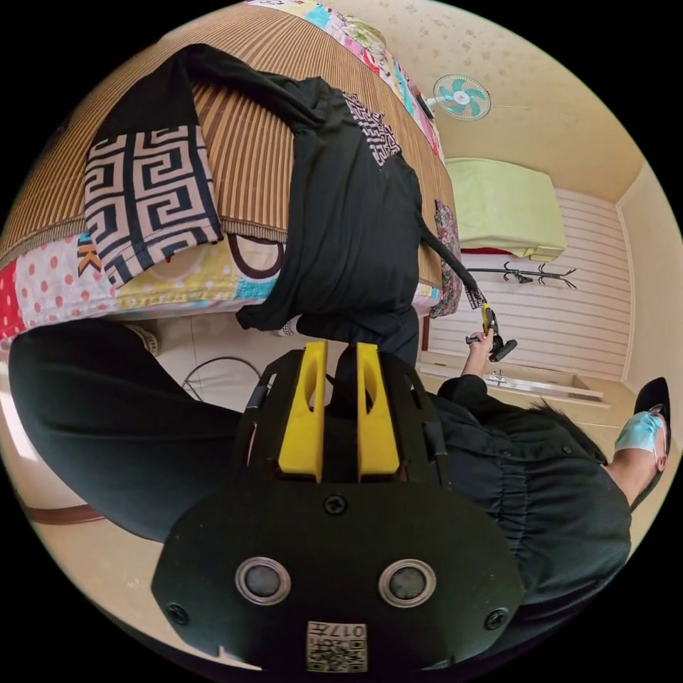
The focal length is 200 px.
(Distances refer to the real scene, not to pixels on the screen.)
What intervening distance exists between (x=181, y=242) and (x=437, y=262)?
88.9 centimetres

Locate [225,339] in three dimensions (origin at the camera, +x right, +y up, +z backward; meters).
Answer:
(-0.573, 0.038, -0.869)

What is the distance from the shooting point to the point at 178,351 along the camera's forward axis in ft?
2.33

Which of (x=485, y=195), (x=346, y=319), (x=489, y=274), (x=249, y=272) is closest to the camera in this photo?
(x=249, y=272)

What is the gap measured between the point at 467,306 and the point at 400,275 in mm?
2331

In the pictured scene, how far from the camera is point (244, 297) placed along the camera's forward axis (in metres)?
0.25

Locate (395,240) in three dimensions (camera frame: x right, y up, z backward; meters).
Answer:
(0.125, 0.264, -0.449)

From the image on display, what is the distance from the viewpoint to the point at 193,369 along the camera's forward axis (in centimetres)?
77.0

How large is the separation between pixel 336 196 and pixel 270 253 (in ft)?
0.54

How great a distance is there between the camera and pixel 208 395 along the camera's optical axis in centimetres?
84.0

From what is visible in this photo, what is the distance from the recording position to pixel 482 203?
4.858ft

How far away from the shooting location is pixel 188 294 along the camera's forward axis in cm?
18.2

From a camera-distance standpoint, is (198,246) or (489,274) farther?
(489,274)

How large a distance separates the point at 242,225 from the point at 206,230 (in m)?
0.06

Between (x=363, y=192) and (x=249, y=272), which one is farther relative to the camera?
(x=363, y=192)

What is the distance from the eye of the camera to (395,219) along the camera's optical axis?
44.3 centimetres

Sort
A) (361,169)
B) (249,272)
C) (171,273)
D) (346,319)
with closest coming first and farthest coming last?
(171,273) → (249,272) → (361,169) → (346,319)

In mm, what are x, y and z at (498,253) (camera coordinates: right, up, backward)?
(1825, 1114, -1812)

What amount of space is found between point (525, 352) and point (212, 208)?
3010mm

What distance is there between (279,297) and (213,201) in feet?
0.55

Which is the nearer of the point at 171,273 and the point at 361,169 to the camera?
the point at 171,273

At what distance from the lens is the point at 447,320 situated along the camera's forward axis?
8.222ft

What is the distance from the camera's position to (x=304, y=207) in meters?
0.24
